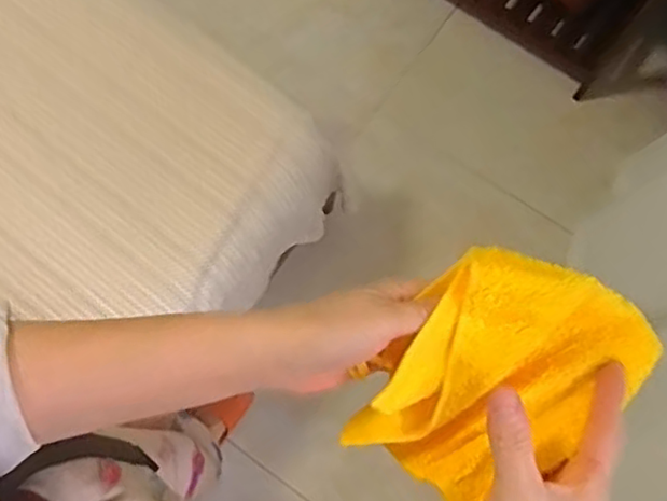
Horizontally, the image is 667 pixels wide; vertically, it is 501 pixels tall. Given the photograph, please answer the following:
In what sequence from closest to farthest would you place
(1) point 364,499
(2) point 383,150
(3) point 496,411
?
(3) point 496,411, (1) point 364,499, (2) point 383,150

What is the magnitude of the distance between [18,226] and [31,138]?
0.152 meters

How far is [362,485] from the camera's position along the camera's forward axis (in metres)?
1.402

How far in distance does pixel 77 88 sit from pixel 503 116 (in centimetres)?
89.5

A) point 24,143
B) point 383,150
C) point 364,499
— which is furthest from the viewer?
point 383,150

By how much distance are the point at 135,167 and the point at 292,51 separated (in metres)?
0.690

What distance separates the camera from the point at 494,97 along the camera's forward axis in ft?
5.158

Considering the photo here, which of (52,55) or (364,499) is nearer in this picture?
(52,55)

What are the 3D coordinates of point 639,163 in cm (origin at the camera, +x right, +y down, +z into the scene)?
(57.7, -16.5, 137.1)

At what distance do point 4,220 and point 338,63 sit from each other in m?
0.886

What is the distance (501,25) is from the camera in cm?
164.8

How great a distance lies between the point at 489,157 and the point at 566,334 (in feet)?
3.722

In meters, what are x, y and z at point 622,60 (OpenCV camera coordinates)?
(0.683, -0.450, 1.714)

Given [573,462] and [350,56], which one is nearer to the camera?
[573,462]

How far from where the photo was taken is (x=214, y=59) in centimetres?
118.4

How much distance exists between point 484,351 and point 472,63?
4.315 feet

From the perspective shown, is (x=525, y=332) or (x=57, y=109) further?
(x=57, y=109)

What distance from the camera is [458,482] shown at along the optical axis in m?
0.409

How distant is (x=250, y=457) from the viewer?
147.2cm

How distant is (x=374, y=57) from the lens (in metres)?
1.640

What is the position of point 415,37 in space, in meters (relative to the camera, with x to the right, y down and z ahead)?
(0.189, -0.495, 1.646)

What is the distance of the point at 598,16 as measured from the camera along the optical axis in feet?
5.153

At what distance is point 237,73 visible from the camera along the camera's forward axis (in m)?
1.180
